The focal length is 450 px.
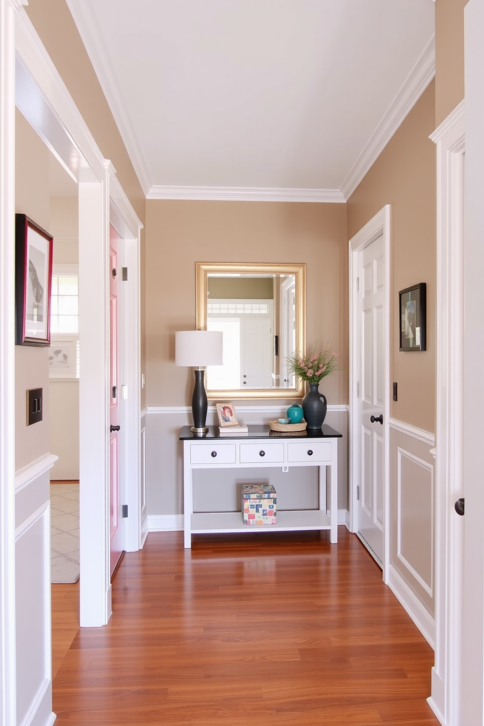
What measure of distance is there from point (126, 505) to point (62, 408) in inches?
81.5

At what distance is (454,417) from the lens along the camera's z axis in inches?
63.3

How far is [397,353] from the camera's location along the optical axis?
8.42 feet

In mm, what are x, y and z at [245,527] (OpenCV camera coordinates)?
(23, 1181, 3258)

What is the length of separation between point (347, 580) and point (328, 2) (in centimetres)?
289

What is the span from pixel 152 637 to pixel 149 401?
1738 millimetres

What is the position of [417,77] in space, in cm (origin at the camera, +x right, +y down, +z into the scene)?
(84, -135, 216)

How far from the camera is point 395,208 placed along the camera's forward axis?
2590 millimetres

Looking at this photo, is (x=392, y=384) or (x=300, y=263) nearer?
(x=392, y=384)

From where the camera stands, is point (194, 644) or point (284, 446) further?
point (284, 446)

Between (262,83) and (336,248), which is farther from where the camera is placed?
(336,248)

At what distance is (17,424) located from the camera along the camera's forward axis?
138 centimetres

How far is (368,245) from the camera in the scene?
10.5 feet

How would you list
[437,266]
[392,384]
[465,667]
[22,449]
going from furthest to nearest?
[392,384], [437,266], [22,449], [465,667]

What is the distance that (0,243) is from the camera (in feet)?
3.67

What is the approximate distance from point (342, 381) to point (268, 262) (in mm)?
1132

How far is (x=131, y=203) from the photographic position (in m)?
2.97

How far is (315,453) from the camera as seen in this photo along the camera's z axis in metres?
3.27

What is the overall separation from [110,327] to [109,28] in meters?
1.54

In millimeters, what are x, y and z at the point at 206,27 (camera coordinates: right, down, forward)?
(-146, -1368, 1853)

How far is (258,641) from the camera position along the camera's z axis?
2.16 metres

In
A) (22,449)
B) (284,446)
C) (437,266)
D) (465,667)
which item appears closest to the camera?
(465,667)

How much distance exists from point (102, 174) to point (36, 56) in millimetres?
869
